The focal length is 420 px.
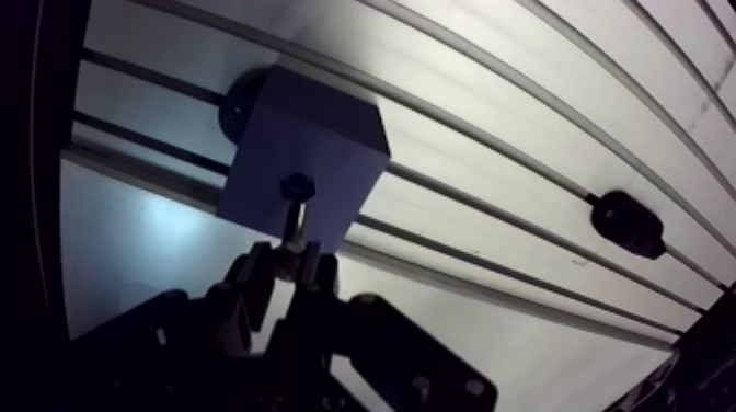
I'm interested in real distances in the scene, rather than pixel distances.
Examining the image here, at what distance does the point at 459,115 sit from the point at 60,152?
0.297 metres

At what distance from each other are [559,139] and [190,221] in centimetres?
28.7

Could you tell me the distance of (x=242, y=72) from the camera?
0.819ft

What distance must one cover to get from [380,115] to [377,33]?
5.2cm

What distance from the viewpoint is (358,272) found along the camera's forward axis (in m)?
0.341

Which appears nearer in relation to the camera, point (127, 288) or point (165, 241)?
point (165, 241)

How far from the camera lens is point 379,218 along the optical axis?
0.323m

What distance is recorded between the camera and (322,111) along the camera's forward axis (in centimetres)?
22.0

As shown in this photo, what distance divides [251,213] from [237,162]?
0.032 metres

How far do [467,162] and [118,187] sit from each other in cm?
26.1

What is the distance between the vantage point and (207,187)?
300 mm

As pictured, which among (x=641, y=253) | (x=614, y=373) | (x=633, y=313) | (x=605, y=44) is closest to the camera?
(x=605, y=44)

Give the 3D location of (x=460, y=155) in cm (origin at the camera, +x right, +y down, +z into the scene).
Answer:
(7.0, -4.5, 29.6)

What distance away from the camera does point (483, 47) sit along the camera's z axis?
0.249m

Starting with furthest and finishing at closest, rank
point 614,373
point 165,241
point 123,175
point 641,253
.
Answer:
1. point 614,373
2. point 641,253
3. point 165,241
4. point 123,175

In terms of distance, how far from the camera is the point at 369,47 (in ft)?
0.807

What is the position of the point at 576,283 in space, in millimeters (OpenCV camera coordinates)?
(218, 68, 388)

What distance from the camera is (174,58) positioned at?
23.8 cm

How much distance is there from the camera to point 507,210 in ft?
1.111

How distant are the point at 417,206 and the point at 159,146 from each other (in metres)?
0.200

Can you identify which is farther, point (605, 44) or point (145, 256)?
point (145, 256)

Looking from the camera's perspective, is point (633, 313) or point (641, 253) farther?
point (633, 313)

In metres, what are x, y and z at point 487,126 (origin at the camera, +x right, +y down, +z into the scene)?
(0.087, -0.064, 0.282)
